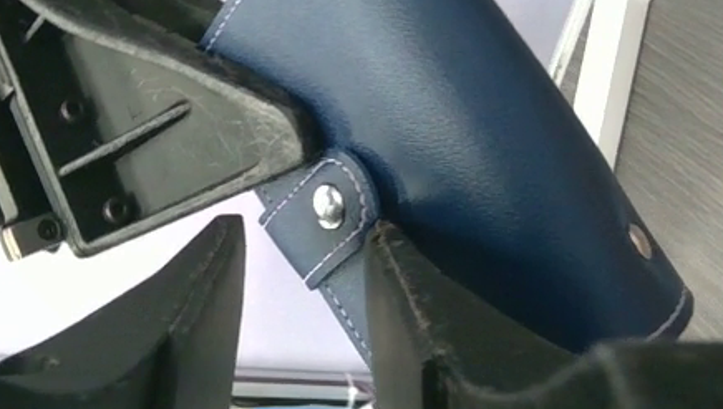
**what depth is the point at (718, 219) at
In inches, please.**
16 in

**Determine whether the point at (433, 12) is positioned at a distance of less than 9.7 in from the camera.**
yep

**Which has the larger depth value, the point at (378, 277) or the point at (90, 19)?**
the point at (90, 19)

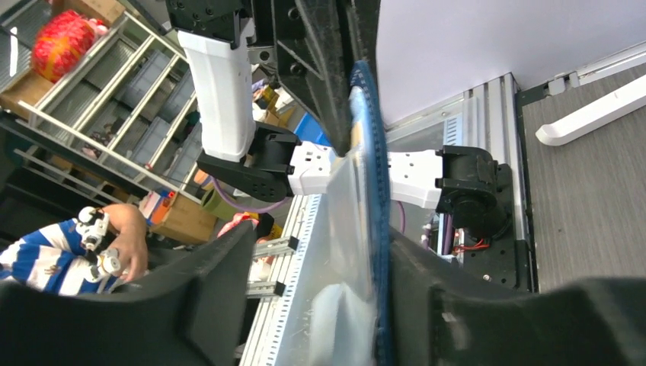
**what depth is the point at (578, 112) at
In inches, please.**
18 in

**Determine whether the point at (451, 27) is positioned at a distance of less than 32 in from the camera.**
yep

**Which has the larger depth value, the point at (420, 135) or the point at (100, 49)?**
the point at (100, 49)

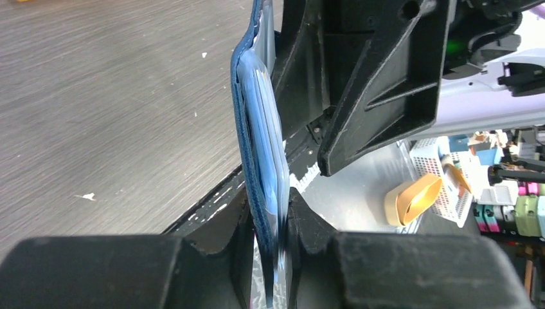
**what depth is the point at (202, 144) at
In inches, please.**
18 in

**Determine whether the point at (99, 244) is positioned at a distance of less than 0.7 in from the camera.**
nope

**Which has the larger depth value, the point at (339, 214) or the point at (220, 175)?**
the point at (339, 214)

